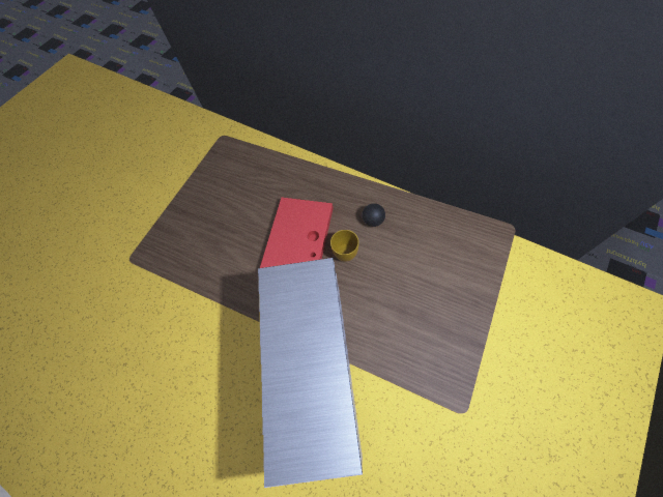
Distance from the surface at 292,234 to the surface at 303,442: 348 mm
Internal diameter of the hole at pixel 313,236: 22 mm
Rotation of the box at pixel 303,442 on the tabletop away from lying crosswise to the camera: 83°
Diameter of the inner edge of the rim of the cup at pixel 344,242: 45 mm
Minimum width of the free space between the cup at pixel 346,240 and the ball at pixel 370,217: 39 mm
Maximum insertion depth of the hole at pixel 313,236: 14 mm
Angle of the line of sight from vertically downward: 26°
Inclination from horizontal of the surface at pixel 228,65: 90°
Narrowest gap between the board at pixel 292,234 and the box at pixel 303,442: 16 mm
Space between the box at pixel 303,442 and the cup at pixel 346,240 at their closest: 48 mm
